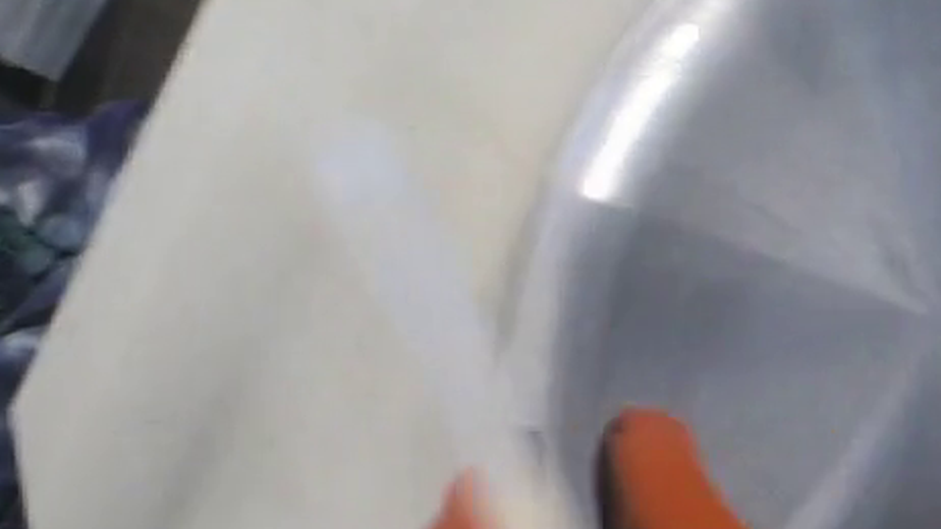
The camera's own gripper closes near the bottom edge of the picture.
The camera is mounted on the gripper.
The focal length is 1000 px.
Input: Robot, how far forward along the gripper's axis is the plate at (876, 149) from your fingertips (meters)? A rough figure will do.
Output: 0.13 meters
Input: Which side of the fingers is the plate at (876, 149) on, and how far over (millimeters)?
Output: right by 73 millimeters
